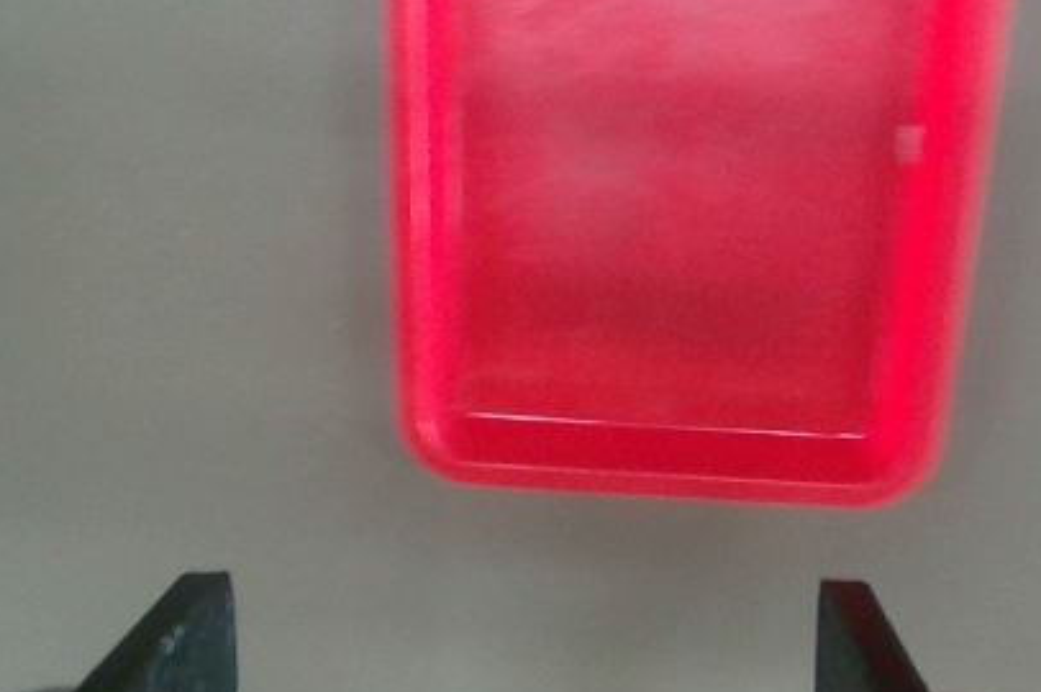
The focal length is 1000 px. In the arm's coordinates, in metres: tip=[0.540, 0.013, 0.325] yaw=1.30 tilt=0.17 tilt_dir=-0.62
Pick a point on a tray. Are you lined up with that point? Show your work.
Tray: at (670, 131)
Going straight down, the gripper lands at: (610, 179)
Offset right in the image ≈ 0.029 m
Offset up in the image ≈ 0.024 m
Image right, in the arm's axes = (cos(yaw), sin(yaw)) = (cos(1.30), sin(1.30)) = (0.267, 0.964)
Image up, in the arm's axes = (-sin(yaw), cos(yaw)) = (-0.964, 0.267)
Move = offset right · image right + offset up · image up = 0.029 · (0.267, 0.964) + 0.024 · (-0.964, 0.267) = (-0.015, 0.034) m
New position = tip + move = (0.540, 0.013) + (-0.015, 0.034) = (0.525, 0.047) m
Length of the move = √((-0.015)² + 0.034²) = 0.037 m
Lined up (within 0.02 m)? 0.037 ≥ 0.02, so no
